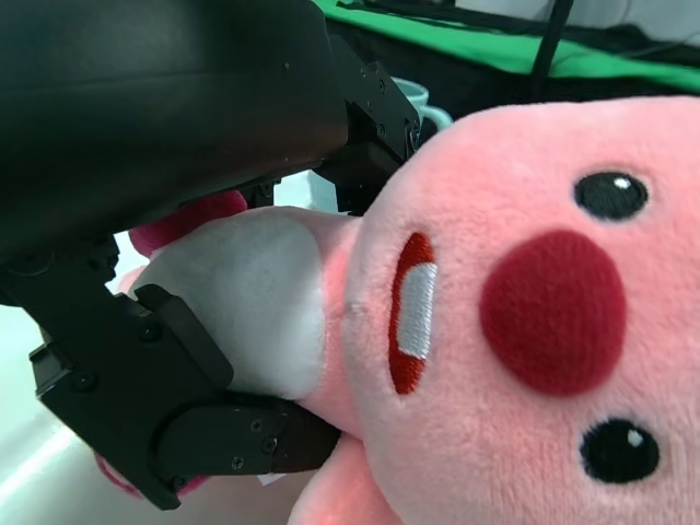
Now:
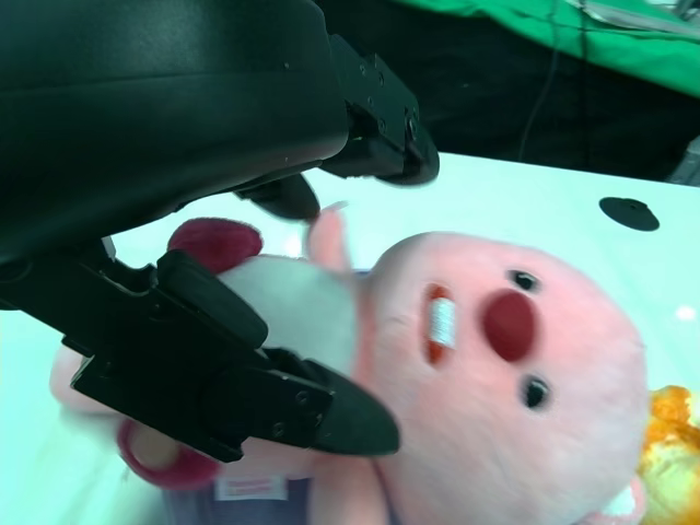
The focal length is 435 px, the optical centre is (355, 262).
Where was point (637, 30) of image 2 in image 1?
out of view
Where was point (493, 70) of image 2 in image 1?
out of view
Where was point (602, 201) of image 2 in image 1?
out of view
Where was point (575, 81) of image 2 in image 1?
out of view
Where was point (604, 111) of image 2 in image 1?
out of view
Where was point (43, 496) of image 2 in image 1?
out of view
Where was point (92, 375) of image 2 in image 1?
on the gripper
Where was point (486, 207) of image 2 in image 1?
out of view
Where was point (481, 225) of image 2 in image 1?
out of view
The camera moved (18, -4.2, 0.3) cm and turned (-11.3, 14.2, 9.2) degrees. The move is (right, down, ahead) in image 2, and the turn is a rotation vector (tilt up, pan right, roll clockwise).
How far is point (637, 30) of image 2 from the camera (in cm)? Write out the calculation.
Same point in image 1: out of view, so can't triangulate
Depth: about 67.5 cm
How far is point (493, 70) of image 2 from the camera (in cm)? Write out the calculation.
Same point in image 1: out of view, so can't triangulate
Depth: about 66.0 cm
